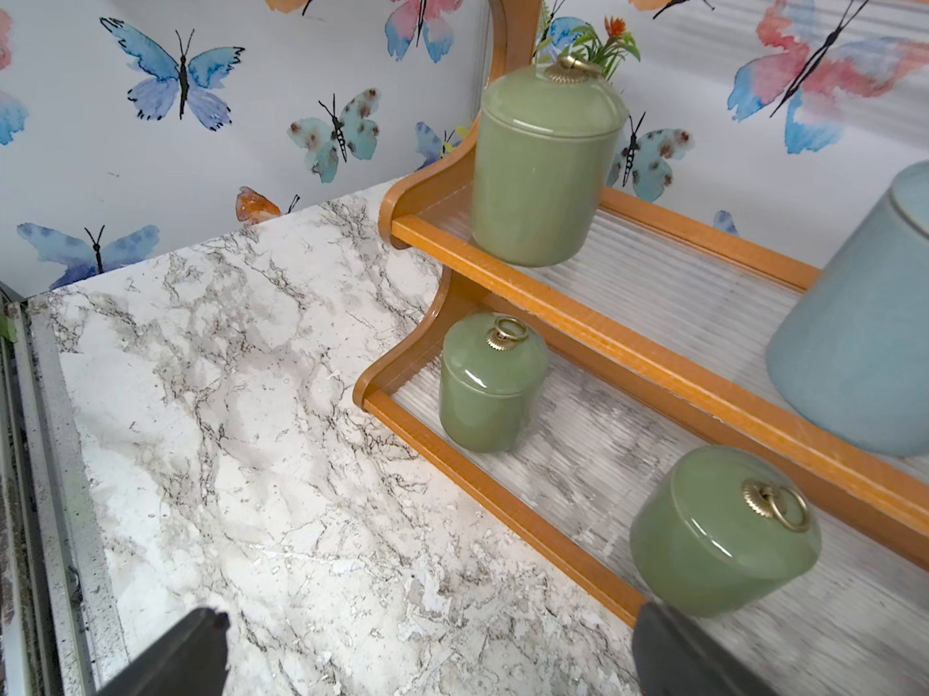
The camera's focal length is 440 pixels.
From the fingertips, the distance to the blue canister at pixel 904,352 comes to 201 mm.
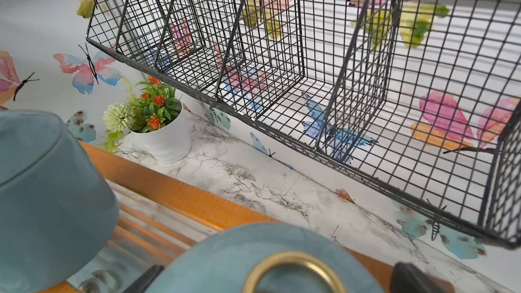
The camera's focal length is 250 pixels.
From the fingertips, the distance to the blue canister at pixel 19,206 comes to 127 mm.
